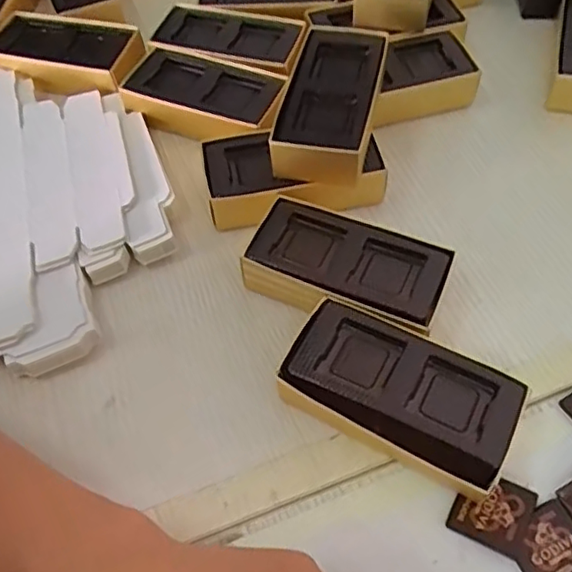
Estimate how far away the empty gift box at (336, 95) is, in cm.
39.4
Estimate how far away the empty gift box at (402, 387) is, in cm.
31.0
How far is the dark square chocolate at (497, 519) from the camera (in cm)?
29.3
